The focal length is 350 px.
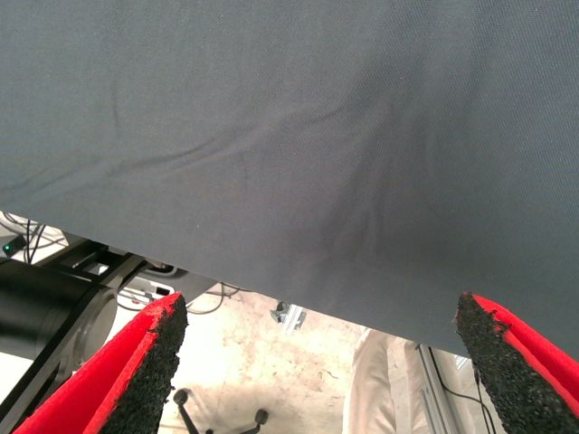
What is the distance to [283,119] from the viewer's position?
189mm

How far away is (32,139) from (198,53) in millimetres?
115

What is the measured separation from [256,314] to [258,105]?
1361 mm

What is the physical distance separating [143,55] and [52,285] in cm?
43.8

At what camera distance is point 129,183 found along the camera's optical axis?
21.3 centimetres

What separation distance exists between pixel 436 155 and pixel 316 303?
12.6cm

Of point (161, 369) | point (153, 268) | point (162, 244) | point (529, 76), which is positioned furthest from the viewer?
point (153, 268)

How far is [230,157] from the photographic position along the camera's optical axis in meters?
0.201

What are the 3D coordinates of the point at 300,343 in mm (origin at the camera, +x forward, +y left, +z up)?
(1525, -41, -523)

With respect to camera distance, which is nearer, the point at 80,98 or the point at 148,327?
the point at 148,327

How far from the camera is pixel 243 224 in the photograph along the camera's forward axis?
22.2cm

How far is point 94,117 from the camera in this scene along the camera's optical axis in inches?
7.64

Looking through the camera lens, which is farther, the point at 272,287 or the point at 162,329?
the point at 272,287

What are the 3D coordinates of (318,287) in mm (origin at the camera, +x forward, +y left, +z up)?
(241, -19, -44)

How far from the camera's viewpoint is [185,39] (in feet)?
0.568

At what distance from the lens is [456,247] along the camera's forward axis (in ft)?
0.716

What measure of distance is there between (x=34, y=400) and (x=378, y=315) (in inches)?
16.14

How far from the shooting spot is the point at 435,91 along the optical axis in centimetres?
17.7

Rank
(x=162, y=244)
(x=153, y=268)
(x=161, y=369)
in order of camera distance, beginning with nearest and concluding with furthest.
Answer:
(x=161, y=369), (x=162, y=244), (x=153, y=268)

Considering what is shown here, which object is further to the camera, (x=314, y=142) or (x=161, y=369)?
(x=314, y=142)

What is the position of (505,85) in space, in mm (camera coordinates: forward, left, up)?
(173, -107, 69)

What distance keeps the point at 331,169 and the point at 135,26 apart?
0.124m

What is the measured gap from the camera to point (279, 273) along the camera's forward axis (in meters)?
0.238
